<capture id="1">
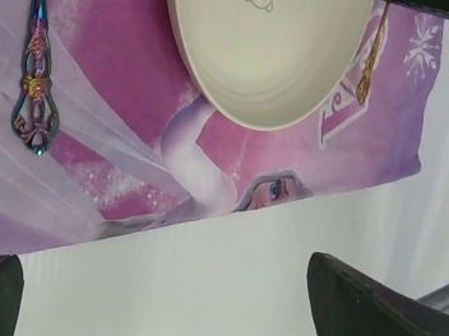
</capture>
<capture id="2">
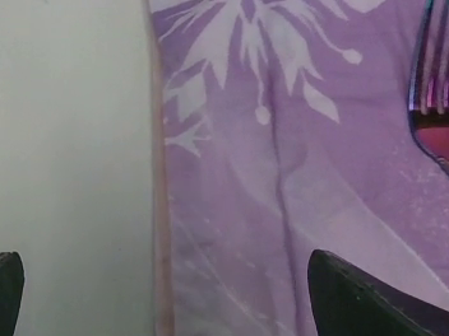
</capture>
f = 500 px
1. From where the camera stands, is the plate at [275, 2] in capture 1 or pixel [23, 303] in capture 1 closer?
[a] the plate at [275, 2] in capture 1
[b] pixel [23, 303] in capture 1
b
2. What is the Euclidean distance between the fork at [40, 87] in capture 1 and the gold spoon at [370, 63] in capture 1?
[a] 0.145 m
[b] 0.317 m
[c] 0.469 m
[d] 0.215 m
b
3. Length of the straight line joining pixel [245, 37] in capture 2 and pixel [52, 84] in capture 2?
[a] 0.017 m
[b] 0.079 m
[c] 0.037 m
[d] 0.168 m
b
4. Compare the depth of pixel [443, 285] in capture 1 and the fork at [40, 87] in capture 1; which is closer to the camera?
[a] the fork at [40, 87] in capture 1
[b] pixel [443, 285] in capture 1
a
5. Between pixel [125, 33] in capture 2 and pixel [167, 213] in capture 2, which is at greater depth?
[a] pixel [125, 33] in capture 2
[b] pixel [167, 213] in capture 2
a
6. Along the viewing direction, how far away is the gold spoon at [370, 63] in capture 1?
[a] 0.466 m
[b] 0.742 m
a
